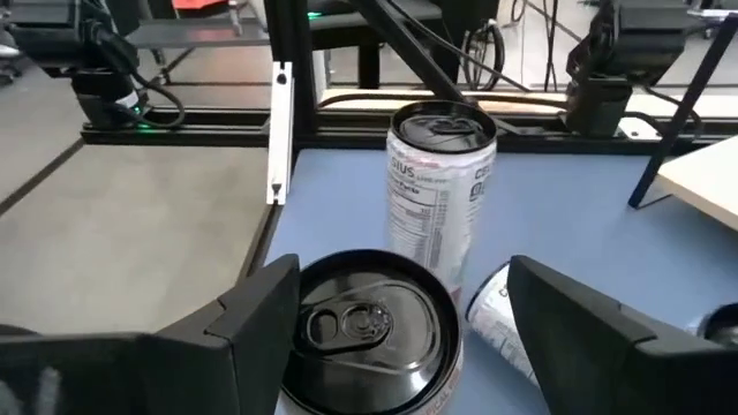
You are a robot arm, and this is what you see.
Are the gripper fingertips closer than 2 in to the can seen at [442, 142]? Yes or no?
No.
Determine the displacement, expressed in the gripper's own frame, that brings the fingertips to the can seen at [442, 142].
0.9 in to the right, 0.9 in up and 3.3 in forward.
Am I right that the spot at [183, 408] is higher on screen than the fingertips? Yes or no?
No.
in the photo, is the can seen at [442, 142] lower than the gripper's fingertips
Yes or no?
No.
